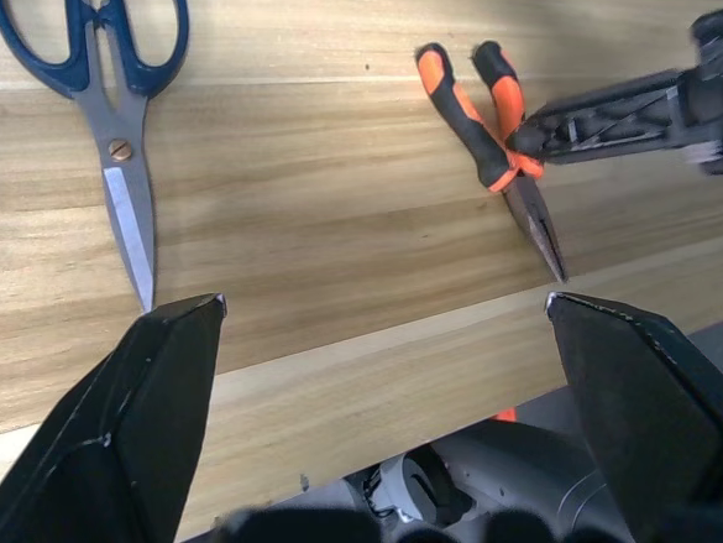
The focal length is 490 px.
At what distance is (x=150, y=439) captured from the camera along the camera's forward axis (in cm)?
6.7

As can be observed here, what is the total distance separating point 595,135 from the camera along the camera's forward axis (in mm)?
242

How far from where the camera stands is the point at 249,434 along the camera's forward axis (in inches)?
8.58

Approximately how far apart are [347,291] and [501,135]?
14.3 centimetres

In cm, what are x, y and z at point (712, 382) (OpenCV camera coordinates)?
(4.8, 1.5, 6.7)

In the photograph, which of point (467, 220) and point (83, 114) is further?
point (467, 220)

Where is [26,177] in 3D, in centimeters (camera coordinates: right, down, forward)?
(-13.9, -3.9, 19.6)

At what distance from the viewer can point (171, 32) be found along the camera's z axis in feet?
0.749

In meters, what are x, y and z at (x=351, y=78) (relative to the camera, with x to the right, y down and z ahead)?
(-0.006, -0.110, 0.276)

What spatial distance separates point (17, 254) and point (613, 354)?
0.210 m

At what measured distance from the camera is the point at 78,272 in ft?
0.645

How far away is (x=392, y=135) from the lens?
0.913 ft

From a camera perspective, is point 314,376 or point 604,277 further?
point 604,277

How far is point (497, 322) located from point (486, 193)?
0.078 metres

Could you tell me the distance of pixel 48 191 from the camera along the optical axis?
19.8 cm

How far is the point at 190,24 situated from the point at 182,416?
0.736 ft

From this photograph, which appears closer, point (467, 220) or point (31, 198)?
point (31, 198)

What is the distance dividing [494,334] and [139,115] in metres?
0.220

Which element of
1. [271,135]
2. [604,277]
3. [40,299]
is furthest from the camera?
[604,277]

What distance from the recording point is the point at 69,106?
8.25 inches

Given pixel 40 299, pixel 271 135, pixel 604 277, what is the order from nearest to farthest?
pixel 40 299
pixel 271 135
pixel 604 277

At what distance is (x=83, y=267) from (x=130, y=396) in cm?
15.9

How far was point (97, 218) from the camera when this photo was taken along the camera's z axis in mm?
204
